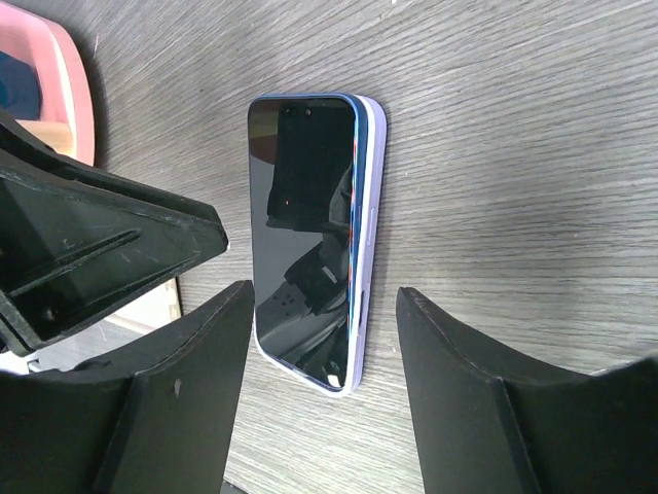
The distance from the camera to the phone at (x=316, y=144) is 0.184 meters.
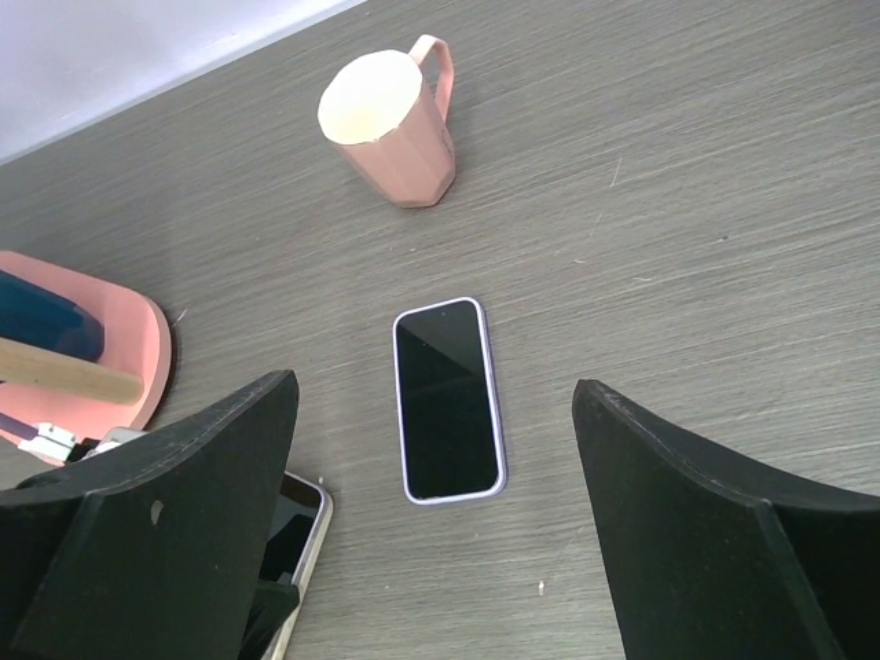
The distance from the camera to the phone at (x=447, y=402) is 0.399 meters.
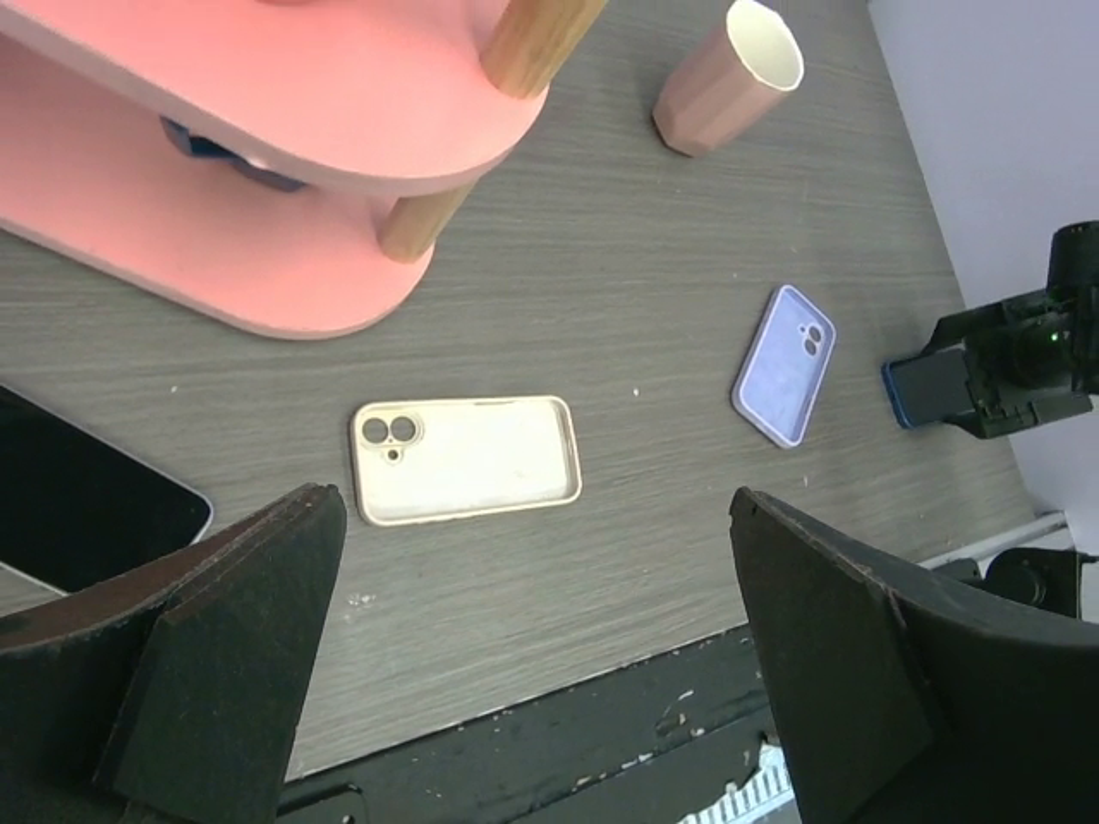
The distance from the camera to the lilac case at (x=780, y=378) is 0.598 meters.
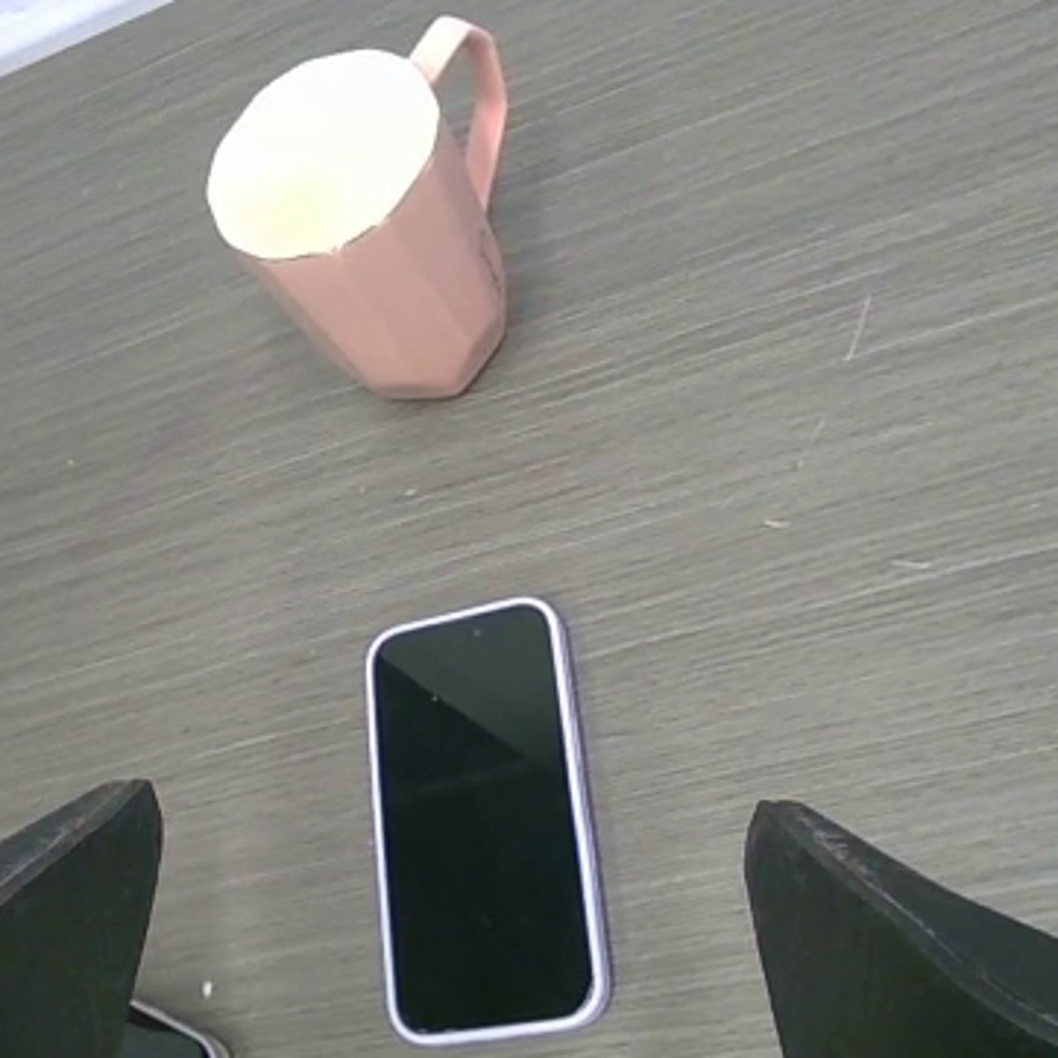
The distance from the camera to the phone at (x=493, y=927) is 0.381 meters.
